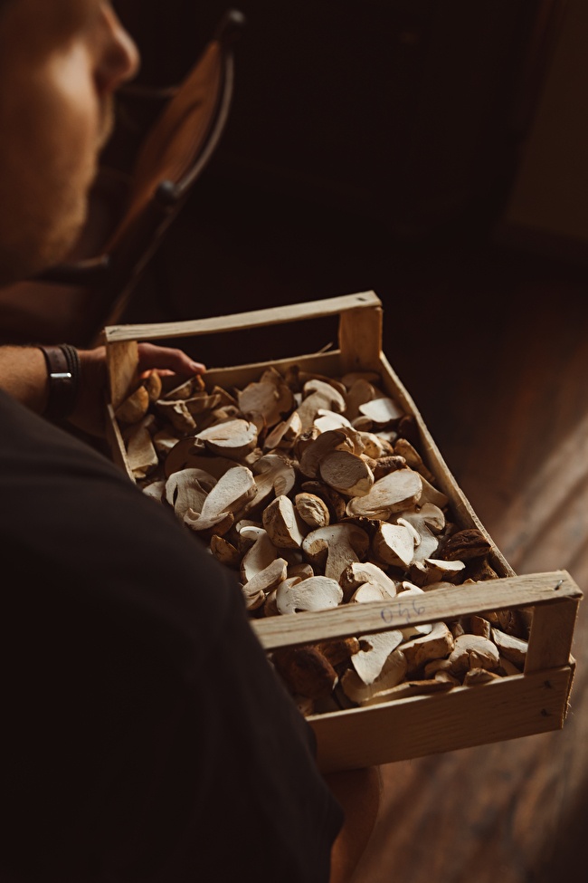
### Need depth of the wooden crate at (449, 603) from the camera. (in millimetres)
927 mm.

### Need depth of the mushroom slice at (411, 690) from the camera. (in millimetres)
996 mm.

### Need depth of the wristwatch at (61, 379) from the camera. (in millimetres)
1203 mm.

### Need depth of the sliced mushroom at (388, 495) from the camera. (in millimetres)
1098 mm.

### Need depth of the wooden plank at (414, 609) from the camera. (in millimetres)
921 mm.

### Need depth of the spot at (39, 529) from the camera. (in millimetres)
746 mm.

